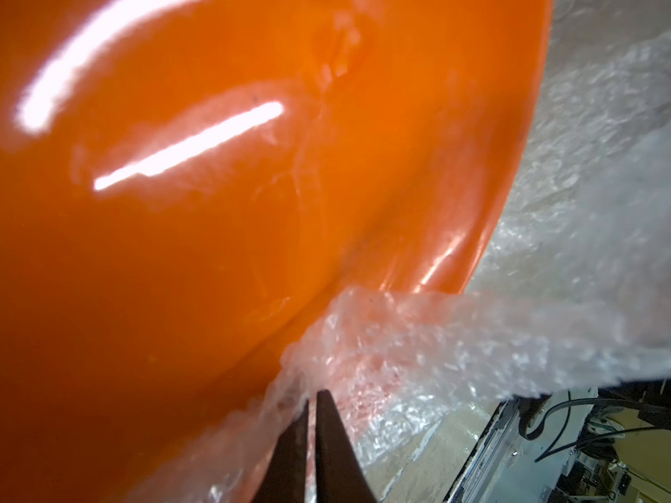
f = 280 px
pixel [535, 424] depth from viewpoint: 33.9 centimetres
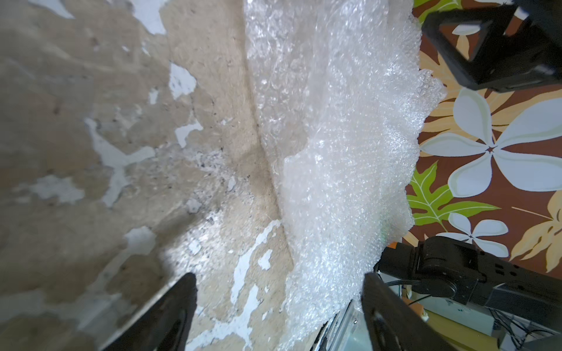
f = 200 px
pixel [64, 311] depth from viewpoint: 7.3 centimetres
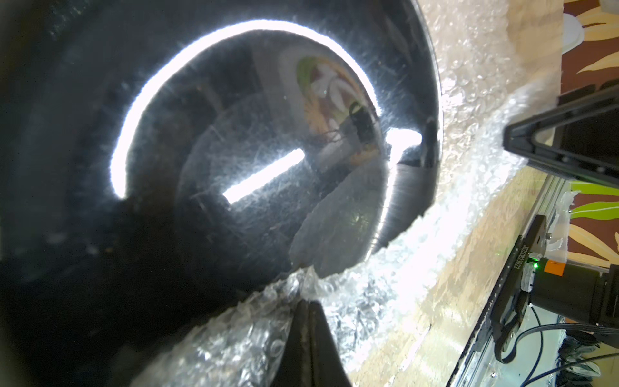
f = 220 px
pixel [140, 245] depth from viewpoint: 6.6 centimetres
